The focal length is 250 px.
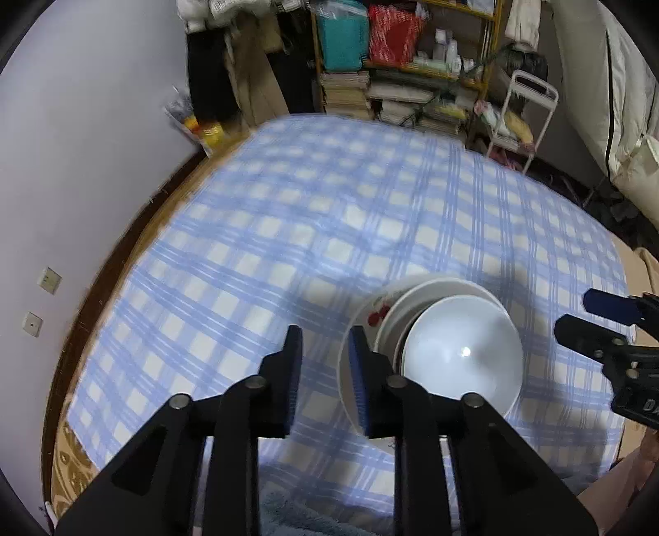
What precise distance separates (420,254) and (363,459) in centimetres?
24.0

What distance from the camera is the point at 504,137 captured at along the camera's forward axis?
64.9 cm

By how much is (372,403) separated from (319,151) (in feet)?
1.382

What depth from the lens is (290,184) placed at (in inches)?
14.40

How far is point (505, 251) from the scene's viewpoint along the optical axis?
11.55 inches

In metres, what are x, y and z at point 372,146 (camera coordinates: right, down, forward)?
(0.083, -0.218, 0.415)

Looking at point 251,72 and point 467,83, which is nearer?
point 467,83

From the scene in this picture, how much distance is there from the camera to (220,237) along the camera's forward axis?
333mm

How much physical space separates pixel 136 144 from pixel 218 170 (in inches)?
28.87

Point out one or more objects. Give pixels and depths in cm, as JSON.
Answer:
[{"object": "stacked white bowl", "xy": [461, 355], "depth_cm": 17.5}, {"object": "blue checked tablecloth", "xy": [288, 231], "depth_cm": 32.3}]

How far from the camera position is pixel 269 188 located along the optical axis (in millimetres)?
366

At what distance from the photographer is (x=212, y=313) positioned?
275mm

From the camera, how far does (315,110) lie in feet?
3.284

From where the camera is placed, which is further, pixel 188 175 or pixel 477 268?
pixel 188 175

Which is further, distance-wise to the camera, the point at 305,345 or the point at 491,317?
the point at 305,345

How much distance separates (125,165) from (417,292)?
44.83 inches

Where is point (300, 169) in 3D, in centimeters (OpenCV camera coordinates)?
(-4.2, -15.8, 38.4)

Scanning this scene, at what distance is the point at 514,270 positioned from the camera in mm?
277
